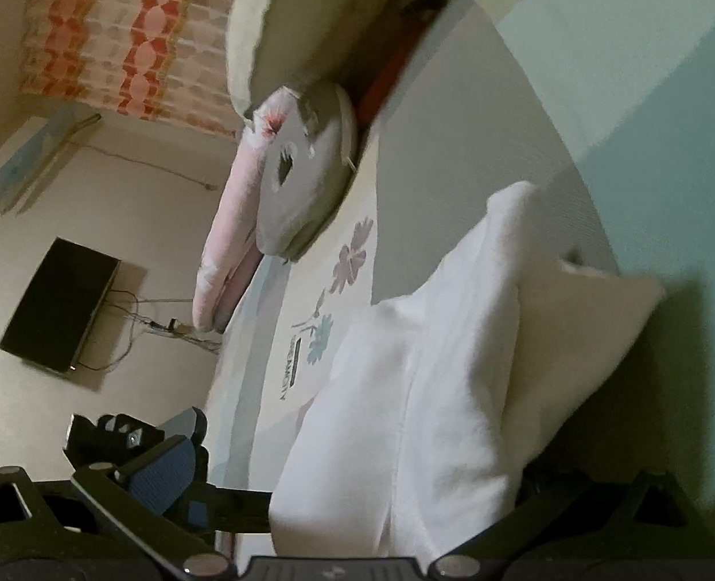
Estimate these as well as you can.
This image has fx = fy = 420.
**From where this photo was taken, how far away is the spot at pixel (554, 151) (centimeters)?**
Looks like 23.1 cm.

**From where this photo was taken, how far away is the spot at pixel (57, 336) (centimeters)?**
Looks like 171.4 cm.

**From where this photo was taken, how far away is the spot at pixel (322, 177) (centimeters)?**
Looks like 64.6 cm.

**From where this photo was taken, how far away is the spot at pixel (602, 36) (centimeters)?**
Looks like 20.9 cm.

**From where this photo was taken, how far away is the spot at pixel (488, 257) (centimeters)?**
Looks like 11.8 cm.

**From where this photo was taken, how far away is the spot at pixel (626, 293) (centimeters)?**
Looks like 12.0 cm.

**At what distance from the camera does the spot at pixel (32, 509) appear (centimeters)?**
It's 5.4 cm away.

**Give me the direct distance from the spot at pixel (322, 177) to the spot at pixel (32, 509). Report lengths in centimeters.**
They're about 63.0 cm apart.

